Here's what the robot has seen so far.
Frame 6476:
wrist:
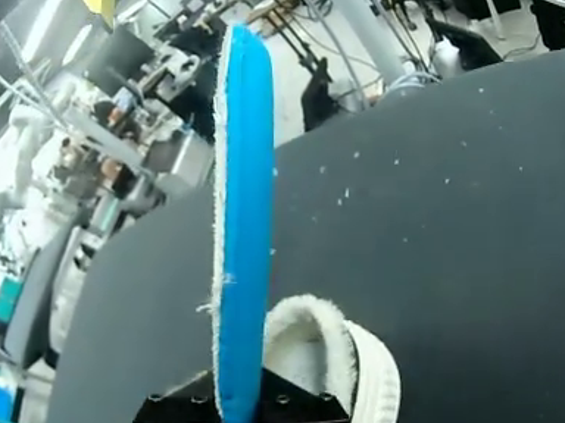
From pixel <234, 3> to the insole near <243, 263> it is four hundred forty-three centimetres.
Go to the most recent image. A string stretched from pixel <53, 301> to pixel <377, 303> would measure one hundred sixteen centimetres.
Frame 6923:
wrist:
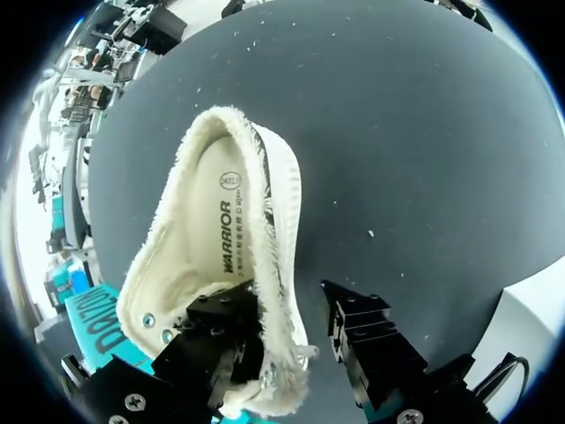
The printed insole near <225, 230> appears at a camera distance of eleven centimetres.
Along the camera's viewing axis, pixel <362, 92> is eleven centimetres out.
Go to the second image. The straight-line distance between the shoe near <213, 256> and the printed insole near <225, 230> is two centimetres.
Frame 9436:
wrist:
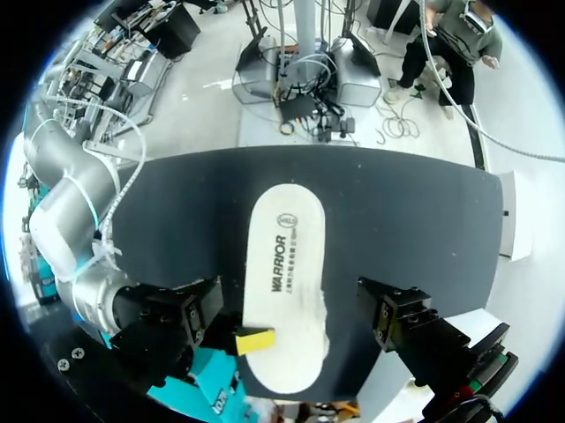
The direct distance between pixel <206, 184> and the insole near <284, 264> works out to twenty-six centimetres.
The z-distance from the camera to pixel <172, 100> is one hundred twelve centimetres.
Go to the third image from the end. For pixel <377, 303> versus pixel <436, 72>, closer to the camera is pixel <377, 303>.
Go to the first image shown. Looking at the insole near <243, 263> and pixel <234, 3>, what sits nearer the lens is the insole near <243, 263>.
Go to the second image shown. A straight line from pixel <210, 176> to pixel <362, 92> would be twelve centimetres long.
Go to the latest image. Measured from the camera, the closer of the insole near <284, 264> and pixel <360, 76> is the insole near <284, 264>.
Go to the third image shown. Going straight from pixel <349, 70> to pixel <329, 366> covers one hundred nineteen centimetres.
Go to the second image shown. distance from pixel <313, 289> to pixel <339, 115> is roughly thirteen centimetres
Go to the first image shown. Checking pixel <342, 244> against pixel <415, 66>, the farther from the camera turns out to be pixel <415, 66>.
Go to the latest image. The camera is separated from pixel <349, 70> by seventy centimetres.
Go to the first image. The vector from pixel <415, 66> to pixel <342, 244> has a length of one hundred six centimetres.
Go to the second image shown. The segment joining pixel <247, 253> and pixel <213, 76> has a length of seventeen centimetres.
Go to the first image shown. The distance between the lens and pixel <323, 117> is one hundred nine centimetres.
